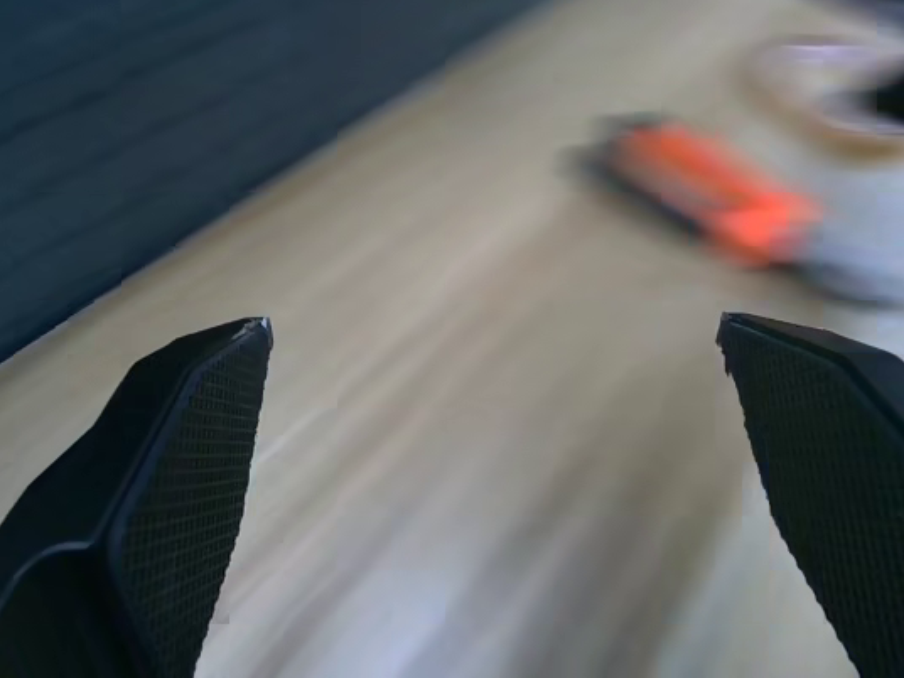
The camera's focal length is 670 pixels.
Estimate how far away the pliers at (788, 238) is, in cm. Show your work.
Physical span: about 16.3 cm
Opposite edges: (605, 125), (898, 306)
Span in pixels = sqrt((898 - 605)^2 + (306 - 125)^2) = 344 px
Depth = focal length * physical span / span in pixels = 670 * 16.3 / 344 = 31.7 cm
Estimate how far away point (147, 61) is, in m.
0.224
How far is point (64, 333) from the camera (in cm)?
24.5
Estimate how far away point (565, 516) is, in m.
0.229
